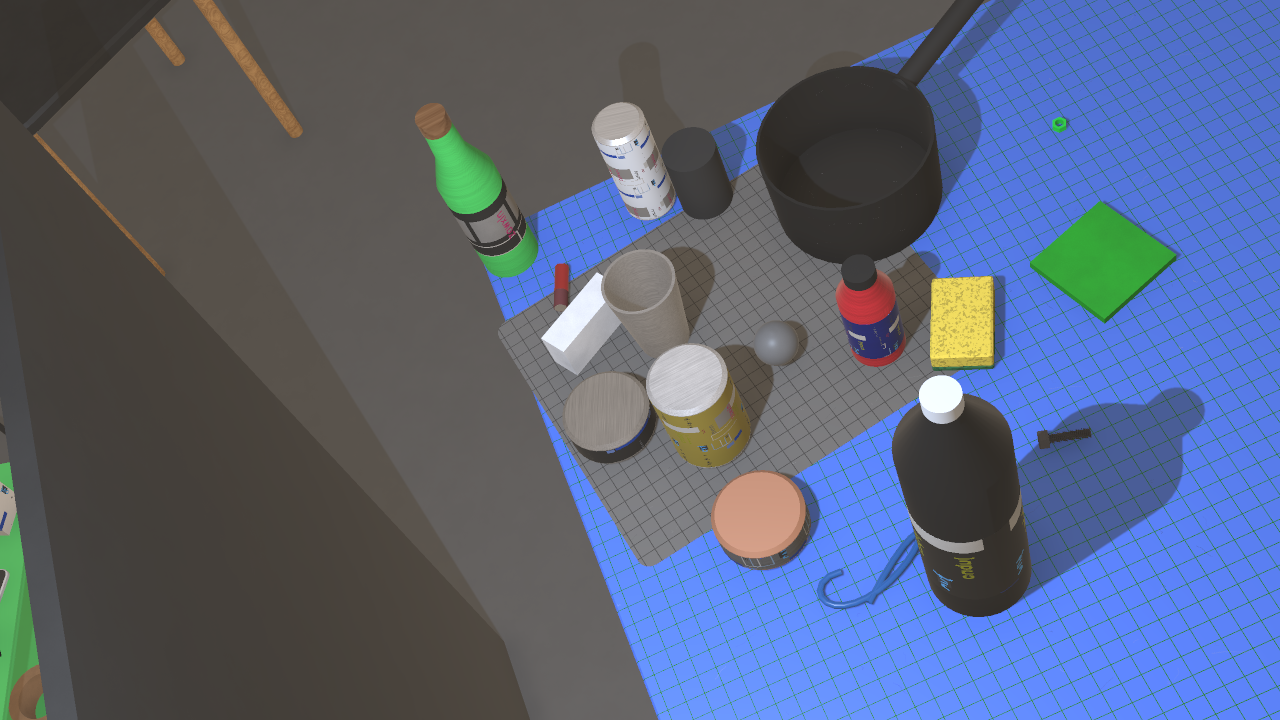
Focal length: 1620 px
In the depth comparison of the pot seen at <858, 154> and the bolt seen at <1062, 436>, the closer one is the bolt.
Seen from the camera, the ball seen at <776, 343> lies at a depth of 1.50 m.
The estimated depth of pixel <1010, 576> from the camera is 1.31 m.
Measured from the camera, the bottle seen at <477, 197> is 1.56 m away.
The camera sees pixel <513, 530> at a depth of 2.56 m.
